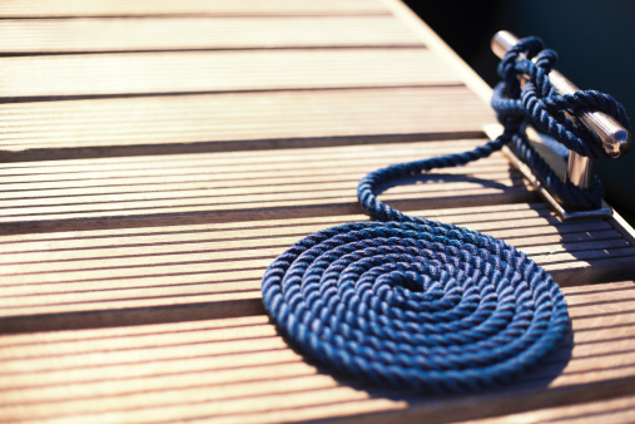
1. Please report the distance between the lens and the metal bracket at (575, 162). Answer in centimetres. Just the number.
91.0
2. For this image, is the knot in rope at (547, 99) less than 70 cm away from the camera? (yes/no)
No.
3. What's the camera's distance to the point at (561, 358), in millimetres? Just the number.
759
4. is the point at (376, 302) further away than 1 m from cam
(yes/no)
No.
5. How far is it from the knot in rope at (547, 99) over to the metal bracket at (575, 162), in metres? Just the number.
0.067
